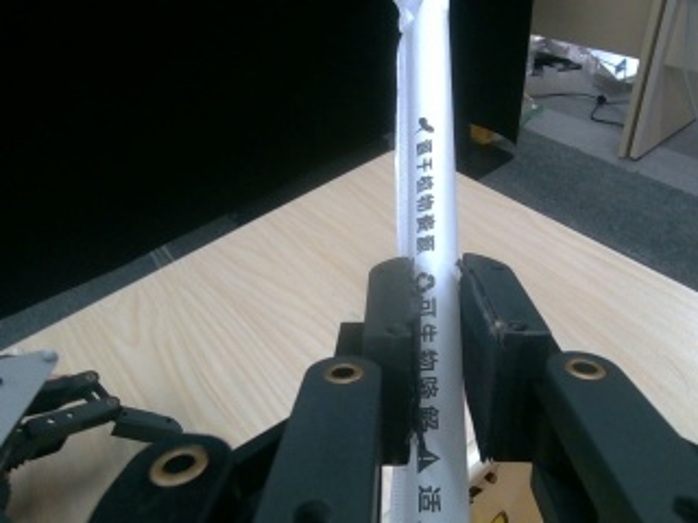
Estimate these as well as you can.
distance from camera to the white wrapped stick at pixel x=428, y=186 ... 11.1 centimetres.
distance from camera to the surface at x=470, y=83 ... 111.1 centimetres.
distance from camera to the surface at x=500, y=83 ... 114.1 centimetres.
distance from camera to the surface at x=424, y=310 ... 9.4 centimetres.
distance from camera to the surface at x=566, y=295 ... 35.9 centimetres.
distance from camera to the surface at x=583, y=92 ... 183.4 centimetres.
